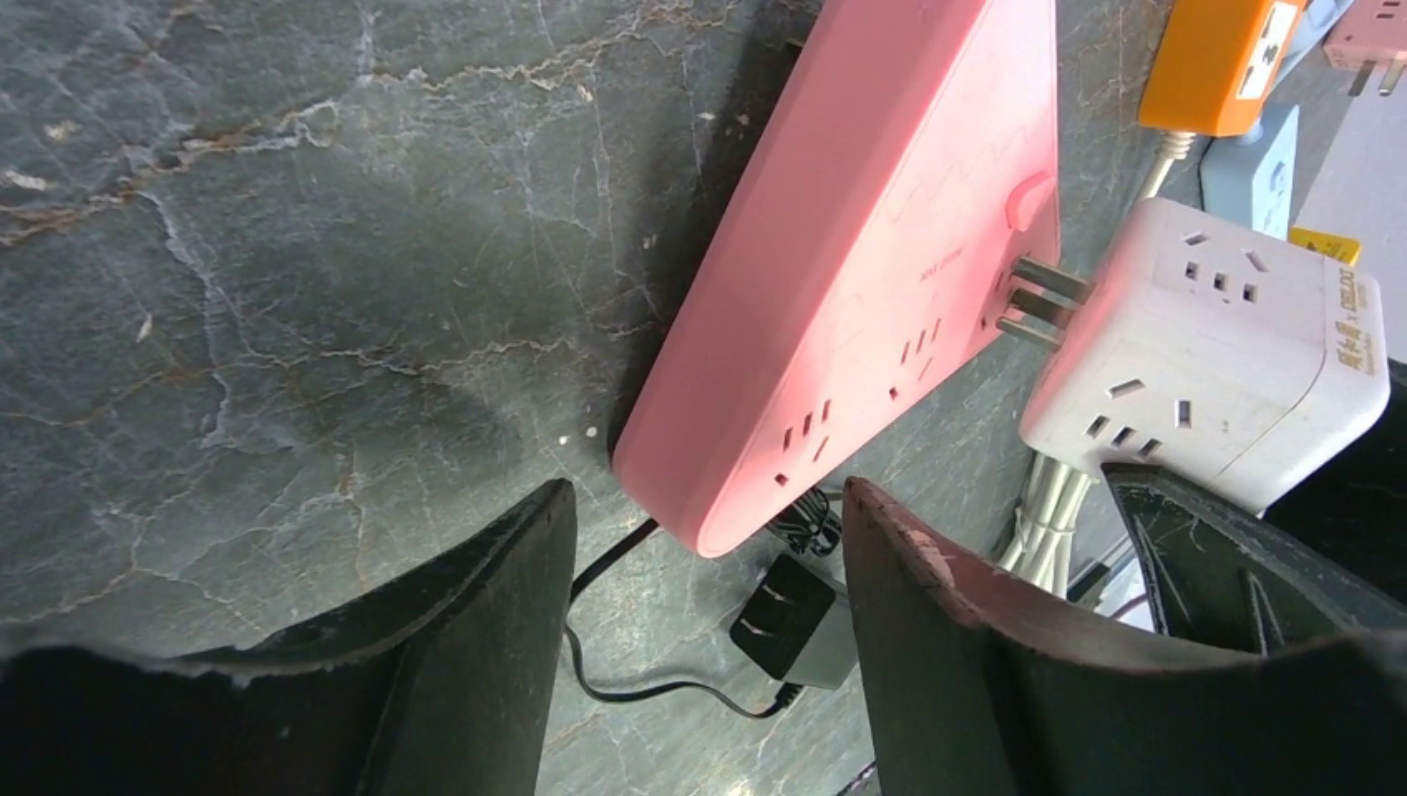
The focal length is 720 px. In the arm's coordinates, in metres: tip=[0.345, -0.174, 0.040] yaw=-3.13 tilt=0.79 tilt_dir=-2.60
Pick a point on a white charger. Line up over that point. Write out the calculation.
White charger: pixel (1213, 377)
Spot straight below the gripper: (696, 483)
Error right in the picture ≈ 0.095 m
Error up in the picture ≈ 0.016 m
Picture right, in the arm's axes = (cos(yaw), sin(yaw)) = (cos(-3.13), sin(-3.13)) = (-1.000, -0.012)
Picture up, in the arm's axes = (-sin(yaw), cos(yaw)) = (0.012, -1.000)
Move = error right × picture right + error up × picture up = 0.095 × (-1.000, -0.012) + 0.016 × (0.012, -1.000) = (-0.095, -0.017) m
Goal = tip + move = (0.345, -0.174) + (-0.095, -0.017) = (0.250, -0.191) m
Distance to move = √((-0.095)² + (-0.017)²) = 0.097 m
Lined up before moving (within 0.02 m)? 0.097 ≥ 0.02, so no
